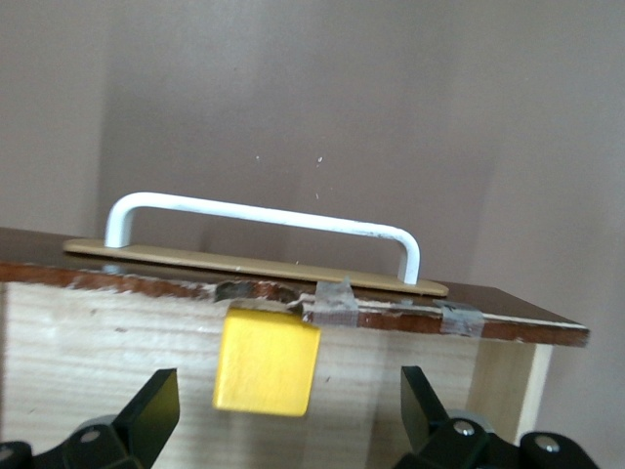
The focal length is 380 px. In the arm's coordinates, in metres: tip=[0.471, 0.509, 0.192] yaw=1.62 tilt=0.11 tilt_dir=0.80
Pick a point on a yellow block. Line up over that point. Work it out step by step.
Yellow block: at (268, 354)
Going straight down, the gripper lands at: (289, 349)
Gap right in the image ~ -0.010 m
Gap up in the image ~ -0.002 m
Image right, in the arm's axes = (cos(yaw), sin(yaw)) = (cos(1.62), sin(1.62)) = (-0.049, 0.999)
Image up, in the arm's axes = (-sin(yaw), cos(yaw)) = (-0.999, -0.049)
Move = gap right * image right + gap up * image up = -0.010 * (-0.049, 0.999) + (-0.002) * (-0.999, -0.049) = (0.002, -0.010) m
Goal = tip + move = (0.471, 0.509) + (0.002, -0.010) = (0.473, 0.499) m
Distance to move = sqrt(0.002**2 + (-0.010)**2) = 0.010 m
Lined up already (within 0.02 m)? 0.010 < 0.02, so yes
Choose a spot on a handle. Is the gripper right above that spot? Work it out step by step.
Handle: at (120, 217)
Going straight down, the gripper lands at: (289, 349)
Gap right in the image ~ -0.083 m
Gap up in the image ~ 0.064 m
Image right, in the arm's axes = (cos(yaw), sin(yaw)) = (cos(1.62), sin(1.62)) = (-0.049, 0.999)
Image up, in the arm's axes = (-sin(yaw), cos(yaw)) = (-0.999, -0.049)
Move = gap right * image right + gap up * image up = -0.083 * (-0.049, 0.999) + 0.064 * (-0.999, -0.049) = (-0.060, -0.086) m
Goal = tip + move = (0.471, 0.509) + (-0.060, -0.086) = (0.411, 0.423) m
Distance to move = sqrt((-0.060)**2 + (-0.086)**2) = 0.105 m
Lined up (within 0.02 m)? 0.105 >= 0.02, so no
